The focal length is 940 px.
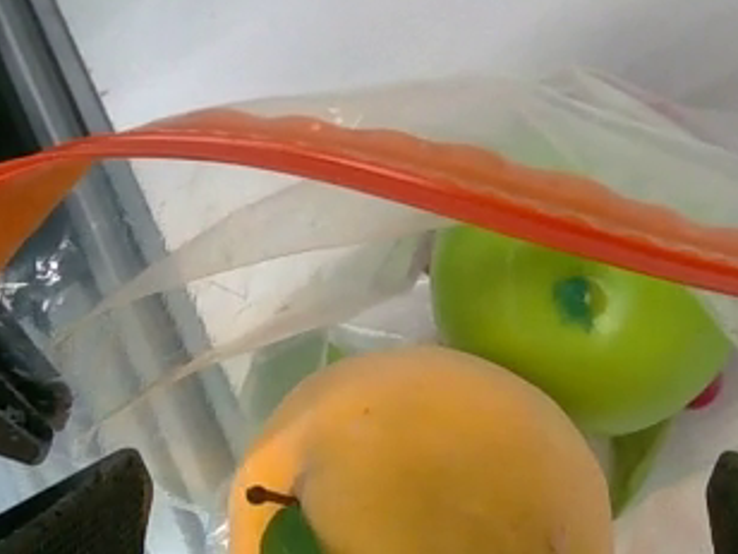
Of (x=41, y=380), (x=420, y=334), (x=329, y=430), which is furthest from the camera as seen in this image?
(x=420, y=334)

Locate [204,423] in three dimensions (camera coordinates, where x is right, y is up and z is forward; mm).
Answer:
(-65, -59, 374)

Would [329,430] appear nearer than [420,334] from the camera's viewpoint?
Yes

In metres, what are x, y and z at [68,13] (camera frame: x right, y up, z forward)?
(-0.135, 0.118, 0.450)

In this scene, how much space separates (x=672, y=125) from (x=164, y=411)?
223mm

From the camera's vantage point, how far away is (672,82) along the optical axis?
32.6 cm

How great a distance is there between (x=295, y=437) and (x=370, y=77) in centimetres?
22.2

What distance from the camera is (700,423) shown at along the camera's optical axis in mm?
303

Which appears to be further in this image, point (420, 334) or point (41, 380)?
point (420, 334)

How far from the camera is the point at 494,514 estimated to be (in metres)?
0.170

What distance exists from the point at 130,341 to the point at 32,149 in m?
0.106

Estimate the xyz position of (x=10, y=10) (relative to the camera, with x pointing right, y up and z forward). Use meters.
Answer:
(-0.164, 0.121, 0.458)

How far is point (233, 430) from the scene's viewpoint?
368mm

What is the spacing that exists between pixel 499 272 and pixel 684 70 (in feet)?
0.480

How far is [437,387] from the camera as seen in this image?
0.599 feet

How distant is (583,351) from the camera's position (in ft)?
0.698

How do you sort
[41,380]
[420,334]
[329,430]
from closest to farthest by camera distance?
1. [41,380]
2. [329,430]
3. [420,334]

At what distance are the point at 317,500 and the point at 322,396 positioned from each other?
2.3cm

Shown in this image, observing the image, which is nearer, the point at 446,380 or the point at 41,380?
the point at 41,380

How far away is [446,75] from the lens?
363 mm

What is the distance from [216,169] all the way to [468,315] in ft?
0.657

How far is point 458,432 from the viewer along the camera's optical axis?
0.176 meters

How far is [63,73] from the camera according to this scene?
1.450 feet
